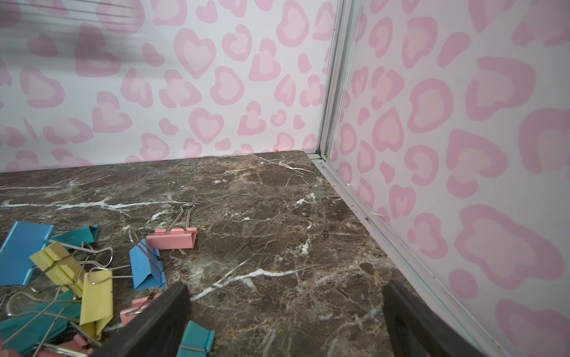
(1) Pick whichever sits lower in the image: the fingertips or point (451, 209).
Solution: the fingertips
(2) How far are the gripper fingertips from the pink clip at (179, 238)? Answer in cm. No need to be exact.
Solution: about 20 cm
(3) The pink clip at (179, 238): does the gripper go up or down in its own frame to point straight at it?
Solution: down
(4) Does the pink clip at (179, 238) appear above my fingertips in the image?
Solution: yes
